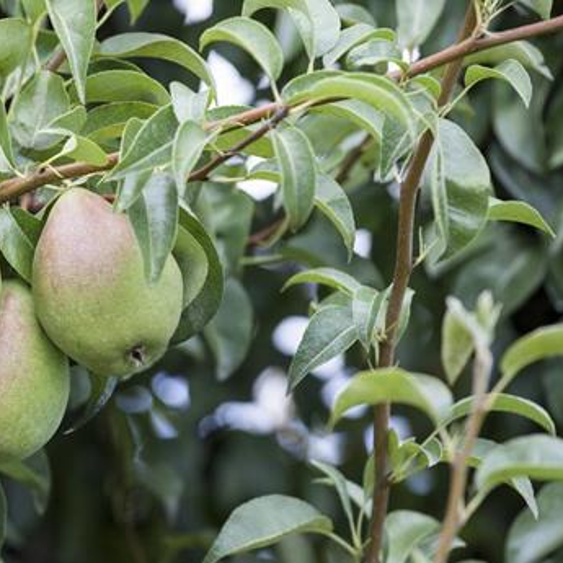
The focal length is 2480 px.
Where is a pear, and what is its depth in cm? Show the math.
Pixel: (101, 288)
Endpoints: (59, 198), (142, 369)
Size in the image = √((142 − 59)² + (369 − 198)²) = 190 px
Real size ≈ 9.3 cm
Depth = focal length × real size ÷ size in the image = 2480 × 9.3 ÷ 190 = 121.4 cm
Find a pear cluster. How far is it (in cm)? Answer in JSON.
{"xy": [17, 319], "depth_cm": 123.7}
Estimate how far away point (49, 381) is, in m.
1.24
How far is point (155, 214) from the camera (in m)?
1.19
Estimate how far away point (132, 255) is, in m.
1.22
